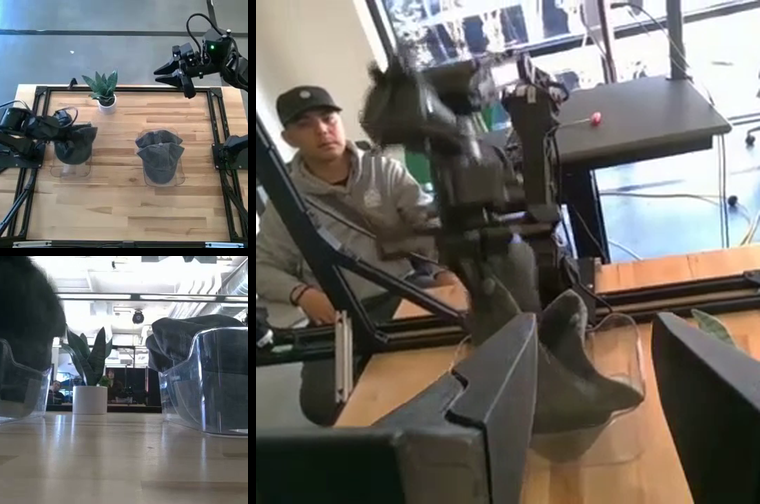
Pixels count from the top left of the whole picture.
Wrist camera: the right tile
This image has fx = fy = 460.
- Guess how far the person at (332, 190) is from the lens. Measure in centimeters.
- 160cm
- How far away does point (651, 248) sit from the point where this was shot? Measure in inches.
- 97in
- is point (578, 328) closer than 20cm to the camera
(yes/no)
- No
